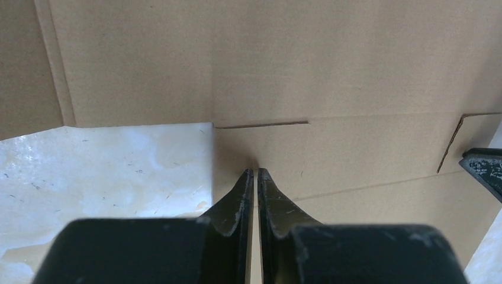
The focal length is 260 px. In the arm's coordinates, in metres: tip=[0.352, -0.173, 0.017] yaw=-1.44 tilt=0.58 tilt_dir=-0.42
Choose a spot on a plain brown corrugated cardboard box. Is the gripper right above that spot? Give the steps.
Plain brown corrugated cardboard box: at (375, 69)
Going straight down, the gripper lands at: (252, 171)
Error right in the image ≈ 0.077 m
Error up in the image ≈ 0.057 m
Image right, in the arm's axes = (cos(yaw), sin(yaw)) = (cos(-1.44), sin(-1.44)) = (0.130, -0.991)
Image up, in the arm's axes = (-sin(yaw), cos(yaw)) = (0.991, 0.130)
Move = error right * image right + error up * image up = 0.077 * (0.130, -0.991) + 0.057 * (0.991, 0.130) = (0.066, -0.069) m
Target = tip + move = (0.352, -0.173) + (0.066, -0.069) = (0.418, -0.242) m
Distance to move = sqrt(0.066^2 + (-0.069)^2) = 0.095 m
Lined up (within 0.02 m)? 0.095 >= 0.02, so no
